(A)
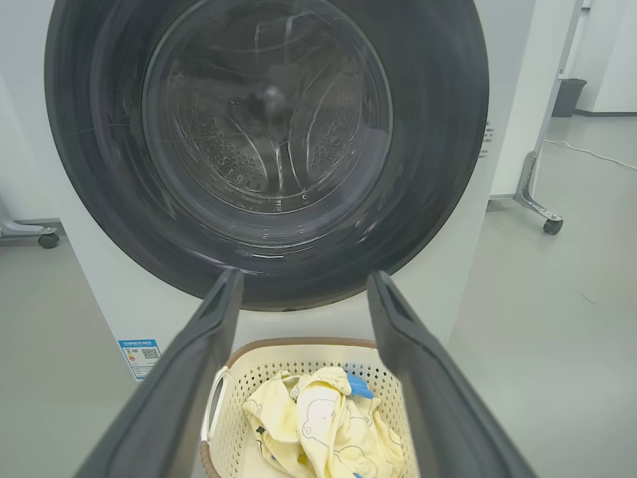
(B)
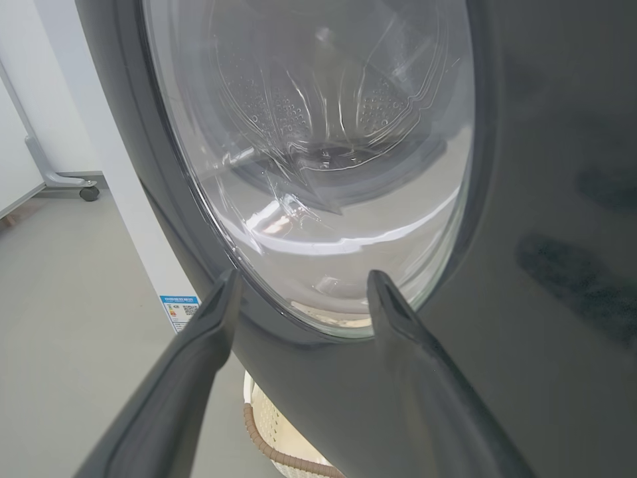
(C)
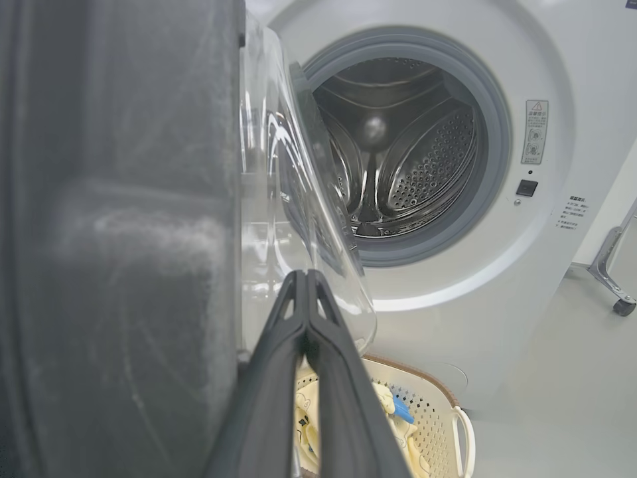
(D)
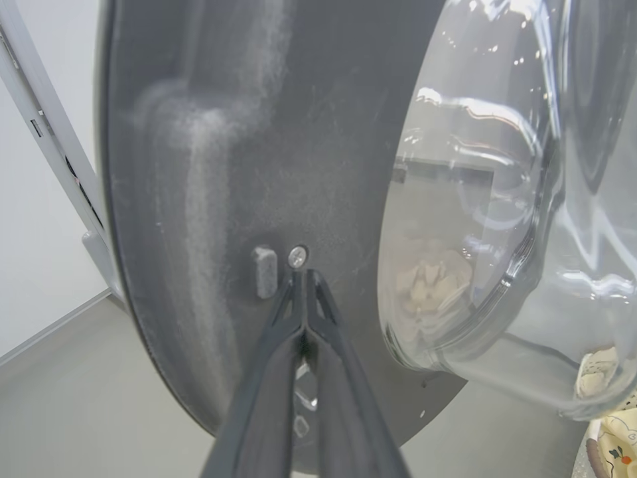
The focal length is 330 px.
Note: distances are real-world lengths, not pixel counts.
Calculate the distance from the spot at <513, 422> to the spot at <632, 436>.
Roughly 146 mm.
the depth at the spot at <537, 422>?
Roughly 520 mm.
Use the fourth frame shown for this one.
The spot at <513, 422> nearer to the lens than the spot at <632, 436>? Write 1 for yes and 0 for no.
0
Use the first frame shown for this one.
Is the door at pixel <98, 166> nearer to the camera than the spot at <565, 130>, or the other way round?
The door at pixel <98, 166>.
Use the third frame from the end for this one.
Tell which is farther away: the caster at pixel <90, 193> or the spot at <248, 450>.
The caster at pixel <90, 193>.
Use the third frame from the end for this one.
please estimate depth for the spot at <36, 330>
Roughly 662 mm.
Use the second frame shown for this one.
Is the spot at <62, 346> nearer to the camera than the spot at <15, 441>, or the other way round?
The spot at <15, 441>.
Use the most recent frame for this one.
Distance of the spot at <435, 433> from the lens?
Roughly 530 mm.
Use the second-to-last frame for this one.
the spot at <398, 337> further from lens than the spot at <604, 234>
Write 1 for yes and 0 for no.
0
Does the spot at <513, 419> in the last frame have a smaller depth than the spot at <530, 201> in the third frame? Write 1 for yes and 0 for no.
0
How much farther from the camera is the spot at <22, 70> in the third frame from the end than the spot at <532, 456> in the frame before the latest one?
300 mm.
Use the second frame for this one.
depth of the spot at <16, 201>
Roughly 992 mm.
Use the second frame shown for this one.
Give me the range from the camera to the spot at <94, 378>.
Roughly 572 mm.
